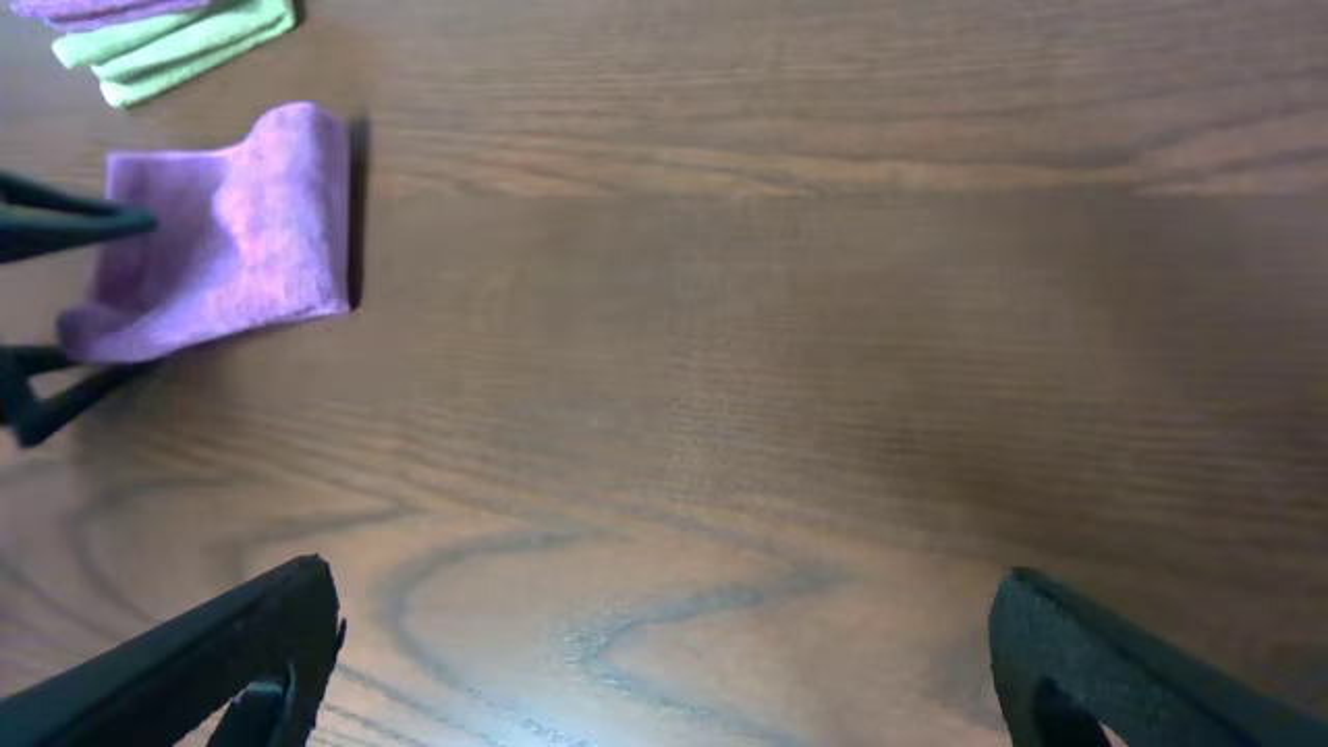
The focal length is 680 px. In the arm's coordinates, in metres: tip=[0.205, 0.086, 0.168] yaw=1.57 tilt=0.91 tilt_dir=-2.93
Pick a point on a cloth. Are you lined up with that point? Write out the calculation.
Cloth: pixel (237, 268)
Where the gripper would land if it went straight down: (784, 668)
Gap right in the picture ≈ -0.276 m
Gap up in the picture ≈ 0.195 m
Picture right, in the arm's axes = (cos(yaw), sin(yaw)) = (cos(1.57), sin(1.57)) = (0.001, 1.000)
Picture up, in the arm's axes = (-sin(yaw), cos(yaw)) = (-1.000, 0.001)
Move = gap right * picture right + gap up * picture up = -0.276 * (0.001, 1.000) + 0.195 * (-1.000, 0.001) = (-0.195, -0.276) m
New position = tip + move = (0.205, 0.086) + (-0.195, -0.276) = (0.010, -0.190) m
Length of the move = sqrt((-0.195)^2 + (-0.276)^2) = 0.338 m
Lined up (within 0.02 m)? 0.338 >= 0.02, so no
